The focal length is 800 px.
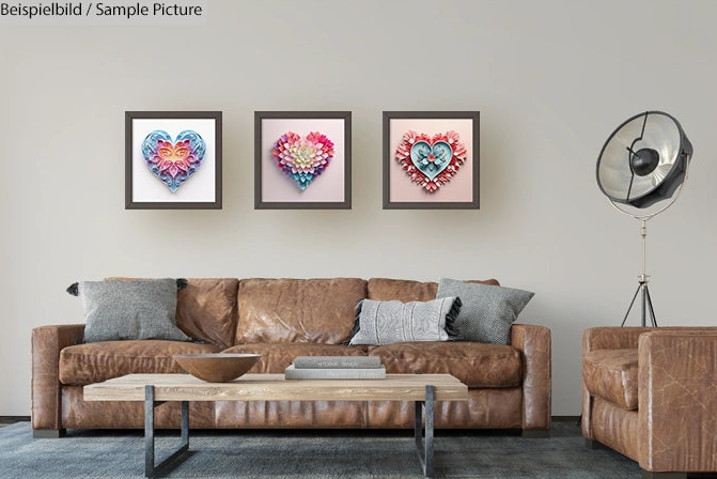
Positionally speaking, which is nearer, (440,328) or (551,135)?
(440,328)

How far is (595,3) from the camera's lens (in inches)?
199

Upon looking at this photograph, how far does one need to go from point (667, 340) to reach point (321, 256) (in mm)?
2507

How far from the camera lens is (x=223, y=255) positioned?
16.4 ft

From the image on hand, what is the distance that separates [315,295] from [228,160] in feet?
3.64

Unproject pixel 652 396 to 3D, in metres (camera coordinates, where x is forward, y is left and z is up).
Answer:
(2.89, -1.07, -0.57)

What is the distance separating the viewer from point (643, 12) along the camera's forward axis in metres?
5.05

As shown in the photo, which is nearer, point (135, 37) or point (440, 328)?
point (440, 328)

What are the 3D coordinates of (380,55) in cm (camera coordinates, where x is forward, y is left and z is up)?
(504, -14, 117)

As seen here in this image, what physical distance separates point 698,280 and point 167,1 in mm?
3784

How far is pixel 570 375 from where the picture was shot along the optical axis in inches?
194

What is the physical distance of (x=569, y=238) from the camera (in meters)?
4.97

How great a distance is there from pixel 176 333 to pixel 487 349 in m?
1.67

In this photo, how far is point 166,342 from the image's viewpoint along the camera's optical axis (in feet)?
13.3

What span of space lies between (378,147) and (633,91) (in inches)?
64.7

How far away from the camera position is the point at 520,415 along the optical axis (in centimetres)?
396

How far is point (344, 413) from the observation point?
12.8 feet

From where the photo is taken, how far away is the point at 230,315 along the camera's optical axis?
4573mm

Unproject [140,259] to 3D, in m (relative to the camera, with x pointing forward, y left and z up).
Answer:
(4.96, 1.36, -0.12)

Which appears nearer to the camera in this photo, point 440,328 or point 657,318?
point 440,328

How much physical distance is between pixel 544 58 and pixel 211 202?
2.28 m
